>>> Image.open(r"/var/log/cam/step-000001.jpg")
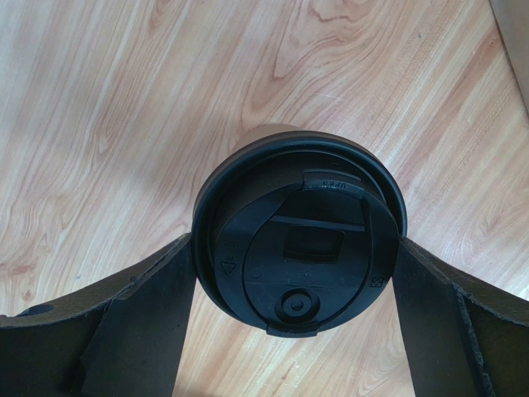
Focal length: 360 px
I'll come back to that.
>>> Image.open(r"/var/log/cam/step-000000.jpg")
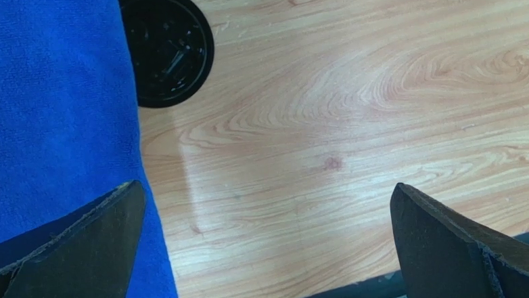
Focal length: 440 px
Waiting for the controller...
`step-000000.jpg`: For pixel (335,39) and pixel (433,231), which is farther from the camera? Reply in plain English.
The farther one is pixel (335,39).

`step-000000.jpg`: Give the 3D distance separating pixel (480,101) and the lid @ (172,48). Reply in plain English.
It's about 278 millimeters.

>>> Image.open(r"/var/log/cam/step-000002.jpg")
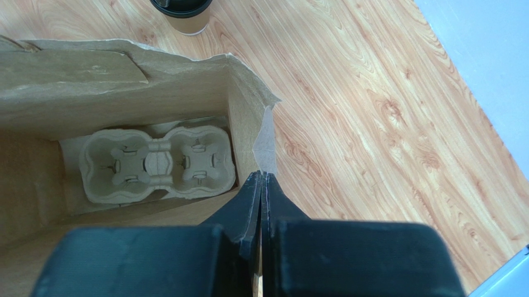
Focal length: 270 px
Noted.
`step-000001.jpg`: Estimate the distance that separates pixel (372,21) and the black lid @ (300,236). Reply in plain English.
About 145 millimeters, straight-line.

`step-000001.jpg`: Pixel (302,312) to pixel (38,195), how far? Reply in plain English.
Best guess: 174 millimeters.

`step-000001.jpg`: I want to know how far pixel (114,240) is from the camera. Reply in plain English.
Depth: 236 millimeters.

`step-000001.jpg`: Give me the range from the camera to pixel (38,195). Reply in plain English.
Pixel (38,195) sits about 220 millimeters away.

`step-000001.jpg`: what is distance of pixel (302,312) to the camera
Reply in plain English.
137 millimeters from the camera.

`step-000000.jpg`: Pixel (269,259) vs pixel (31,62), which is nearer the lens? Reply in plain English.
That would be pixel (31,62).

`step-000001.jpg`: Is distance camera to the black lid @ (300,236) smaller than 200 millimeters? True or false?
True

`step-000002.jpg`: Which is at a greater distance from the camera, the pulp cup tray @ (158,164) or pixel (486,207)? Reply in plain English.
It's pixel (486,207).

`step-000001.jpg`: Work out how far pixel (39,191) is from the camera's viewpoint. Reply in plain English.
I'd estimate 220 millimeters.

